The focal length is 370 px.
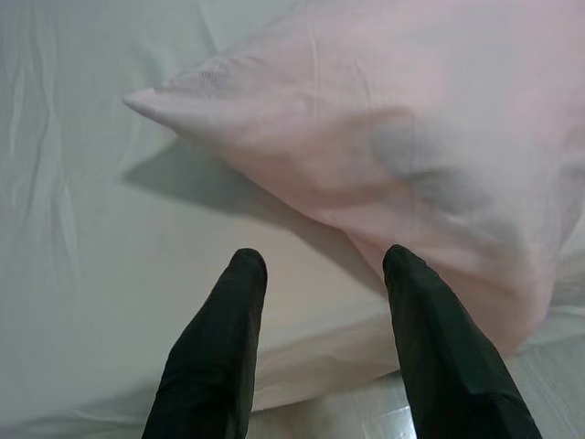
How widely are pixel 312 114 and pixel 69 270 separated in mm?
308

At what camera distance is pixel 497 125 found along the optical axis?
259 mm

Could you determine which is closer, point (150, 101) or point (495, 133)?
point (495, 133)

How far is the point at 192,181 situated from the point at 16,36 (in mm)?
496

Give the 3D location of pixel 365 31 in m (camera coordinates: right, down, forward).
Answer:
(0.058, -0.150, 0.296)

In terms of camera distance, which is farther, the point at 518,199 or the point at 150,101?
the point at 150,101

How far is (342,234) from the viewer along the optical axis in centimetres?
37.7

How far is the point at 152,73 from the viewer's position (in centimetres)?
56.3

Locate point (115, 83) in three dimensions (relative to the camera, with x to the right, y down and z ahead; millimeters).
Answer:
(-262, -207, 562)

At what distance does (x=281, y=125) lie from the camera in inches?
11.68

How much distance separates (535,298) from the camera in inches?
10.39

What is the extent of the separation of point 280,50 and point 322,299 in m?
0.219

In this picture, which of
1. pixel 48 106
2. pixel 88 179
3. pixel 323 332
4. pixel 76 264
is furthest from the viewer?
pixel 48 106

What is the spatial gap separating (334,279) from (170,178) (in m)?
0.230

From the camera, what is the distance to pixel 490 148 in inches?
10.10

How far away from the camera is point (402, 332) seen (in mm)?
87

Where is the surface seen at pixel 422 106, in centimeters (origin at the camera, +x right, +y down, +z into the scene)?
(9.0, -8.0, 25.9)

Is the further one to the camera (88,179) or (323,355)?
(88,179)

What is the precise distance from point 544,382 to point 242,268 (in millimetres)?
827

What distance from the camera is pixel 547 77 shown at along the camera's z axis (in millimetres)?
271

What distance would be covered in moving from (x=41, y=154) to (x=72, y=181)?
0.080 metres

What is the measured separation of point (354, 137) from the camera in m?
0.279

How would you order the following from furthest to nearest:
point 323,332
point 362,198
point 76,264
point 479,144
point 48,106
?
point 48,106 > point 76,264 > point 323,332 > point 362,198 > point 479,144
